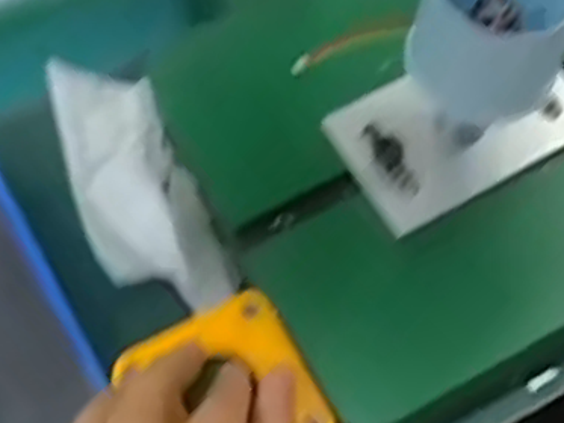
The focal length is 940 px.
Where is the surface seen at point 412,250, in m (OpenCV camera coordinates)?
(0.053, 0.016, 0.383)

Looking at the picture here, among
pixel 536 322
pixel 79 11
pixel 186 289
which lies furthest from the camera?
pixel 79 11

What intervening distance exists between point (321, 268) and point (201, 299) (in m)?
0.057

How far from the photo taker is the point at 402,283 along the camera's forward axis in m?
0.385

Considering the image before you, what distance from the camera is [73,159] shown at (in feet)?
1.532

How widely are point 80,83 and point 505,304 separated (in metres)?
0.241

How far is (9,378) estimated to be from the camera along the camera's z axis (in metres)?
0.422

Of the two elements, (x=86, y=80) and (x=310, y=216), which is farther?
(x=86, y=80)

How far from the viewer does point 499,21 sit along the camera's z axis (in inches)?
12.32

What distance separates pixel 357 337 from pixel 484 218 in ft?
0.232

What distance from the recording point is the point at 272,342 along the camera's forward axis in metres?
0.363

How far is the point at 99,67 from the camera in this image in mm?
516

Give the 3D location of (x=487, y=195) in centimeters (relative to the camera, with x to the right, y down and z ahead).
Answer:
(8.3, -0.6, 38.0)

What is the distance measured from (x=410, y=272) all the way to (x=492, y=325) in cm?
3.9

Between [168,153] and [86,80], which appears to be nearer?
[168,153]

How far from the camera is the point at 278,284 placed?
391 mm

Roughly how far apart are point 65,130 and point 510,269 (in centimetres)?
23.0

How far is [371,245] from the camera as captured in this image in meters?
0.389

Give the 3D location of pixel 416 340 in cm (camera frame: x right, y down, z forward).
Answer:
(5.4, 5.2, 37.9)

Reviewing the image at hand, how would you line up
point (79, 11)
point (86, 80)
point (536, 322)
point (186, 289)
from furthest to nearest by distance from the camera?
point (79, 11) > point (86, 80) > point (186, 289) > point (536, 322)

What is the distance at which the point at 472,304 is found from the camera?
1.229ft

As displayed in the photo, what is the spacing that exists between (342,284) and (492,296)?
61mm
